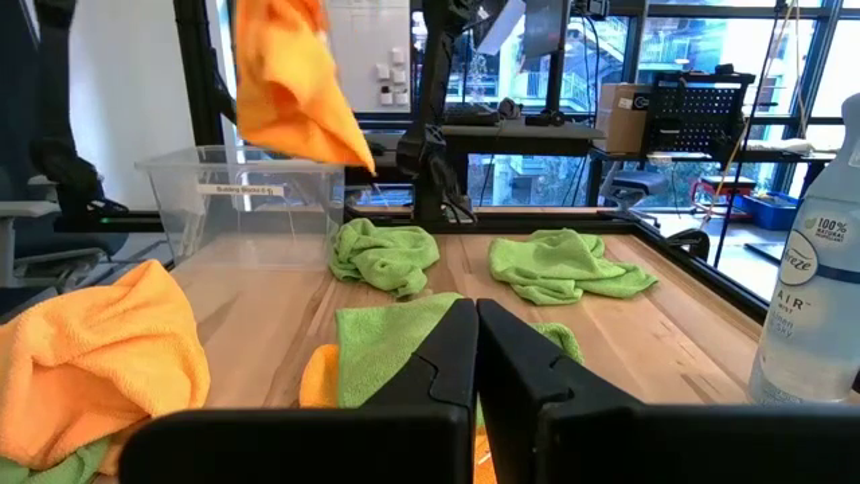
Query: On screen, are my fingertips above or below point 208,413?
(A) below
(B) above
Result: (B) above
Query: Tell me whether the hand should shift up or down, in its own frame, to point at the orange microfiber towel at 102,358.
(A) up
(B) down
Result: (B) down
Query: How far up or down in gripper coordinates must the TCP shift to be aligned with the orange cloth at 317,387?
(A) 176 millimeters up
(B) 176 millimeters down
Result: (B) 176 millimeters down
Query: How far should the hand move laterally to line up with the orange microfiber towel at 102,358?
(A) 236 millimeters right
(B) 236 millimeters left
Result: (B) 236 millimeters left
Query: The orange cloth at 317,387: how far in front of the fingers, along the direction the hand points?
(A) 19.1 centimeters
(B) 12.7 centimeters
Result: (A) 19.1 centimeters
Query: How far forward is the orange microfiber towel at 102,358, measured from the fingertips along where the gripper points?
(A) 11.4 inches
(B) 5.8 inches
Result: (B) 5.8 inches
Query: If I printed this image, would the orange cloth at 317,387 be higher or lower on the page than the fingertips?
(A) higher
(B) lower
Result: (B) lower
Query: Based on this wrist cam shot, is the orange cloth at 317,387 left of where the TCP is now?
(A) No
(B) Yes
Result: (B) Yes
